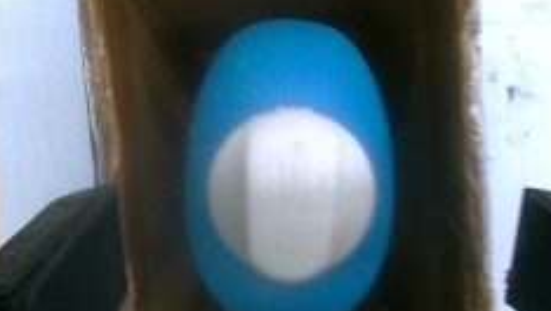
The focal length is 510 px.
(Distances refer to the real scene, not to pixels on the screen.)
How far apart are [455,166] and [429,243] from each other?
33 mm

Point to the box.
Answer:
(125, 184)

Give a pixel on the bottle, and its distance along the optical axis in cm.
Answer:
[290, 206], 9.5 cm

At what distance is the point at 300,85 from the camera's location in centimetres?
12.6

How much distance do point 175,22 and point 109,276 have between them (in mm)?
146

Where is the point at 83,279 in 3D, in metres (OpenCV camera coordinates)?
(-0.031, 0.020, 0.080)

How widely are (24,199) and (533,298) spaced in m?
0.29

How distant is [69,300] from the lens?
0.246ft

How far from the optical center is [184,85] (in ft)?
0.78

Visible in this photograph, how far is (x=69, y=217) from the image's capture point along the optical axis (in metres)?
0.08

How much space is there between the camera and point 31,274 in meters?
0.07

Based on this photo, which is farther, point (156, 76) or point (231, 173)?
point (156, 76)

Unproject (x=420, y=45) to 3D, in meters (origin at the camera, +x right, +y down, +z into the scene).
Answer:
(0.045, -0.034, 0.161)

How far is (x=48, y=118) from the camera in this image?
0.31 metres

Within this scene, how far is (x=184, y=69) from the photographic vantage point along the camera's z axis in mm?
241

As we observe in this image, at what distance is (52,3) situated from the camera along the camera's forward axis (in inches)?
12.14

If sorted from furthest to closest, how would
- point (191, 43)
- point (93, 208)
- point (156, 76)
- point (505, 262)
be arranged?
point (505, 262)
point (191, 43)
point (156, 76)
point (93, 208)

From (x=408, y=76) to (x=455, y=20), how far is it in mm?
42

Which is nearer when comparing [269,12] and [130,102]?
[130,102]
